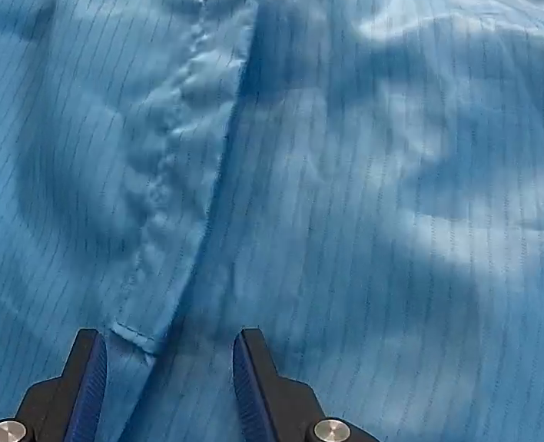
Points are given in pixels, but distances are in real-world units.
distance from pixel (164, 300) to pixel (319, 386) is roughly 47mm
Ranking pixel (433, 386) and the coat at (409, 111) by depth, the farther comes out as the coat at (409, 111).
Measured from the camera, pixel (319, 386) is 110mm away.
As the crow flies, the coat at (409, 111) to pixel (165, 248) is 79mm.
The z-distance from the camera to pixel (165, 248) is 129mm.
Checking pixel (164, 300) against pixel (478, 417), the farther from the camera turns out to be pixel (164, 300).
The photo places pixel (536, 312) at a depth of 99mm.
